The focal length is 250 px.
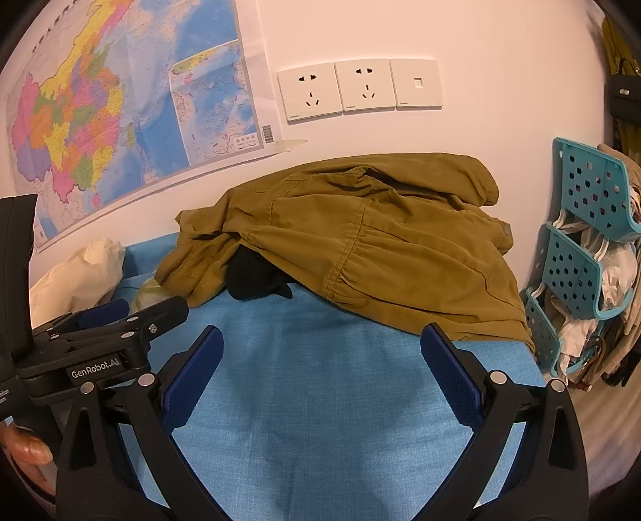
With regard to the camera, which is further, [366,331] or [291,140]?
[291,140]

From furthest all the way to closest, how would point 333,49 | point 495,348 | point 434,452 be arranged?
point 333,49, point 495,348, point 434,452

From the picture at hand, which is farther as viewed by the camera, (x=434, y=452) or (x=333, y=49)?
(x=333, y=49)

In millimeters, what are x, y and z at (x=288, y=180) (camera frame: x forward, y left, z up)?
(317, 40, 108)

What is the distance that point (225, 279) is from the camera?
296mm

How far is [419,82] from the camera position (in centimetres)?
27.7

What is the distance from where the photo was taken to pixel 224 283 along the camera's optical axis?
29.8 cm

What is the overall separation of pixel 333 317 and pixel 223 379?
127mm

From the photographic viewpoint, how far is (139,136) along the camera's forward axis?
0.297 meters

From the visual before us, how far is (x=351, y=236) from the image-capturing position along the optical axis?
9.61 inches

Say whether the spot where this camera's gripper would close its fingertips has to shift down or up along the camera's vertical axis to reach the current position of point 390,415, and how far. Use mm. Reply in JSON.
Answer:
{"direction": "down", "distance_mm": 84}

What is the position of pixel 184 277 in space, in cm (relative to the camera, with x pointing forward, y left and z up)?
(30.5, 18.7, -2.2)

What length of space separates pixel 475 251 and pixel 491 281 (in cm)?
3.5

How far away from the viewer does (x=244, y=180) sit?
0.388 m

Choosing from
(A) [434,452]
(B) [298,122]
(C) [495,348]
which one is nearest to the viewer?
(A) [434,452]

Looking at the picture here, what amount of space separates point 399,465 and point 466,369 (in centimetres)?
12.0

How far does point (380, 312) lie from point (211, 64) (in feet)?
1.285

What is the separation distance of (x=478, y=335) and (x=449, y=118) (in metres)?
0.337

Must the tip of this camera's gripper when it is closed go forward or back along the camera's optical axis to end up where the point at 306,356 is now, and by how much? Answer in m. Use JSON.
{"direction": "forward", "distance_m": 0.086}

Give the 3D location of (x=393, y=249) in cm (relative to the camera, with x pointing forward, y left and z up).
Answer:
(22.6, -7.1, 1.1)

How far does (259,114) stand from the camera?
312 mm

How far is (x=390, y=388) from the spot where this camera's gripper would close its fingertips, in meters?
0.103

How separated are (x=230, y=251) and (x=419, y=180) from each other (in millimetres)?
255

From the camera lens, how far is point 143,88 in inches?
9.55

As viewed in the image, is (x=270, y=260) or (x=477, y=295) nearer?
(x=477, y=295)

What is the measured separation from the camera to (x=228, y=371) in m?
0.213

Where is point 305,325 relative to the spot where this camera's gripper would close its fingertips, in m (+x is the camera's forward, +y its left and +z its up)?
(0.113, 0.014, -0.028)
